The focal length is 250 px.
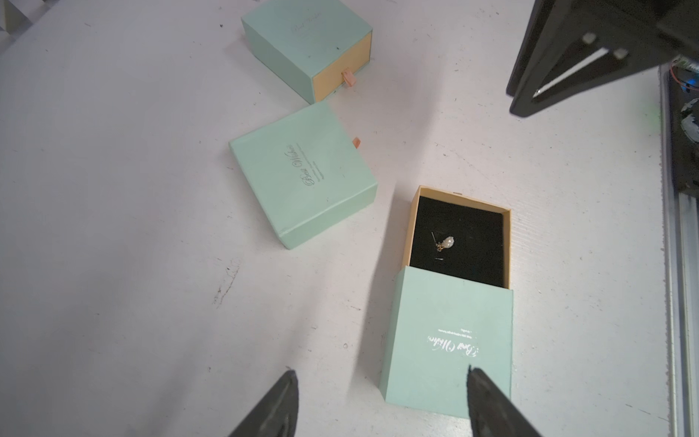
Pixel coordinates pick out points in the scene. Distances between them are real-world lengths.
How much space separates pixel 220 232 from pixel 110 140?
0.432 feet

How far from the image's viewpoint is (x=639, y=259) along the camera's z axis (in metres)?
0.244

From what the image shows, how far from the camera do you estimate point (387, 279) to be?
21.8 cm

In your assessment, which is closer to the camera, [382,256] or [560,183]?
[382,256]

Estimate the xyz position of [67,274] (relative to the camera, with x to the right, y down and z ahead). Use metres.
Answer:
(-0.217, 0.041, 0.203)

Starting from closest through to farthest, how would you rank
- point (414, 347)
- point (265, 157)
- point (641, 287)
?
point (414, 347), point (265, 157), point (641, 287)

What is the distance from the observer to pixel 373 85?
0.912ft

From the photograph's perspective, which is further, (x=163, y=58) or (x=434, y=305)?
(x=163, y=58)

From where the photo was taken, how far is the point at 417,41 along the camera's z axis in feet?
0.991

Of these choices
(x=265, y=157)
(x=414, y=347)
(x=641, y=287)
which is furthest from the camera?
(x=641, y=287)

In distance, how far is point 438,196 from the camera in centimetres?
22.1

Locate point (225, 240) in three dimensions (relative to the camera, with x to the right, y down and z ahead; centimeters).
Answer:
(-10.5, 1.8, 21.8)

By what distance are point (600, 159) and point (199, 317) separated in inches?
17.17

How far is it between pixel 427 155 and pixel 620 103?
0.897 ft

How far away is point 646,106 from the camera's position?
304mm

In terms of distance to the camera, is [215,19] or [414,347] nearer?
[414,347]

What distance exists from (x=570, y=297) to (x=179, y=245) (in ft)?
1.169

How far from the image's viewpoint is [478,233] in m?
0.220

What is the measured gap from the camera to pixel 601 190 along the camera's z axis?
264 mm

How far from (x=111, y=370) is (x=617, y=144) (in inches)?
21.01

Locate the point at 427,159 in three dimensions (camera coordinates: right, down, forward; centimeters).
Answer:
(8.2, -5.7, 25.7)

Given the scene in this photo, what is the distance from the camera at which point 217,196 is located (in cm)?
22.9

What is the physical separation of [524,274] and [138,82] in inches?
16.25
